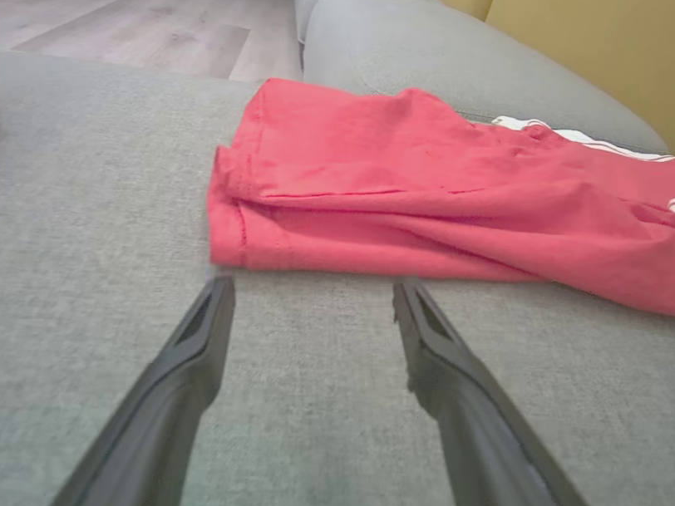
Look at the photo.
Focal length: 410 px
<question>How distant is the surface at (x=492, y=95) from the surface at (x=316, y=51)?</question>
<answer>I'd say 57.3 centimetres.</answer>
<question>How distant is the surface at (x=458, y=211) from the surface at (x=466, y=74)?</question>
<answer>I'd say 53.4 centimetres.</answer>
<question>How distant is the surface at (x=475, y=424) from the surface at (x=81, y=263)?</question>
<answer>I'd say 15.4 centimetres.</answer>
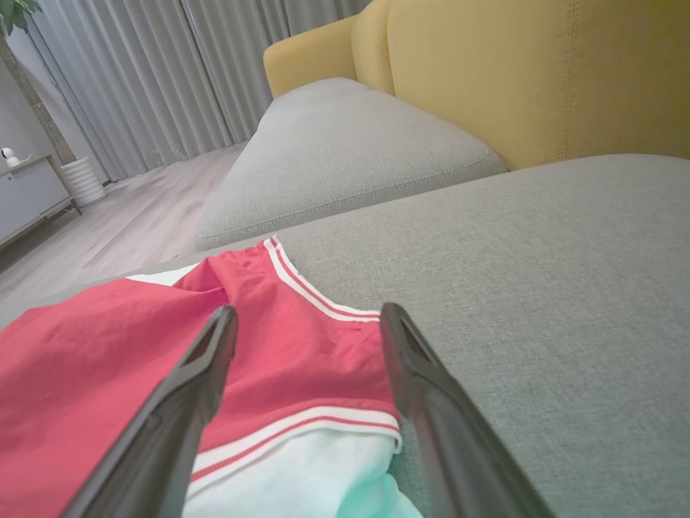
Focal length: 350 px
<question>How distant is the surface at (x=99, y=434) from the surface at (x=191, y=162)?</question>
<answer>I'd say 354.9 centimetres.</answer>
<question>How distant is the surface at (x=287, y=354) from the surface at (x=515, y=300)?</question>
<answer>I'd say 14.3 centimetres.</answer>
<question>How distant is the surface at (x=618, y=39) from the surface at (x=228, y=407)?</question>
<answer>I'd say 58.9 centimetres.</answer>
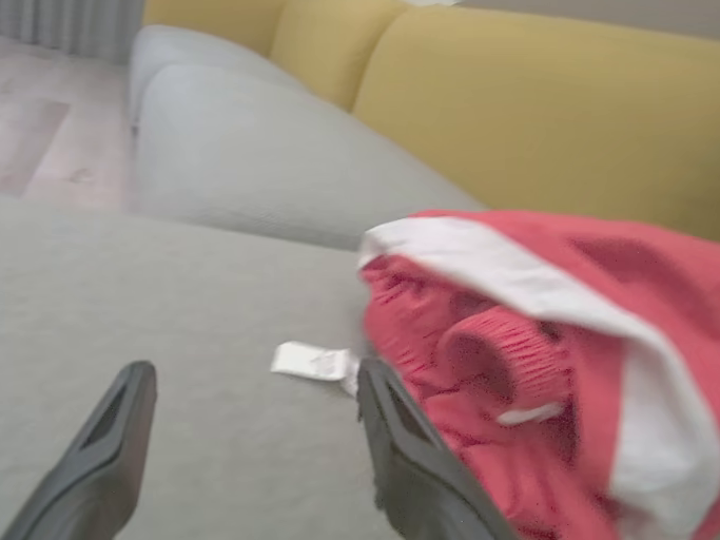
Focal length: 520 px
<question>How distant is the surface at (x=636, y=421) from the surface at (x=540, y=46)?</question>
<answer>I'd say 98.3 centimetres.</answer>
<question>How distant is the surface at (x=33, y=29) from the surface at (x=266, y=475)?</question>
<answer>I'd say 372.5 centimetres.</answer>
<question>How distant is the surface at (x=258, y=80) from the surface at (x=311, y=111)?</question>
<answer>I'd say 26.1 centimetres.</answer>
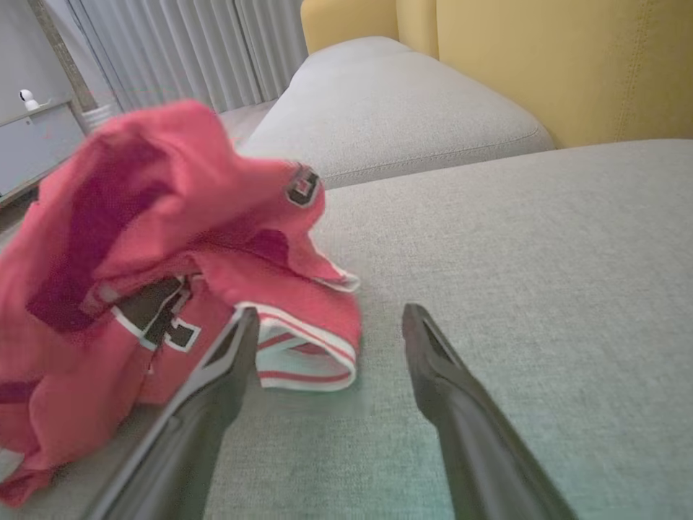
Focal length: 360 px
<question>How distant is the surface at (x=324, y=301) from the surface at (x=560, y=354)?</question>
<answer>I'd say 11.3 centimetres.</answer>
<question>How distant is the surface at (x=333, y=291) from the surface at (x=324, y=165)?</question>
<answer>I'd say 42.0 centimetres.</answer>
<question>How distant is the surface at (x=418, y=267) from the surface at (x=6, y=178)?</question>
<answer>I'd say 262.0 centimetres.</answer>
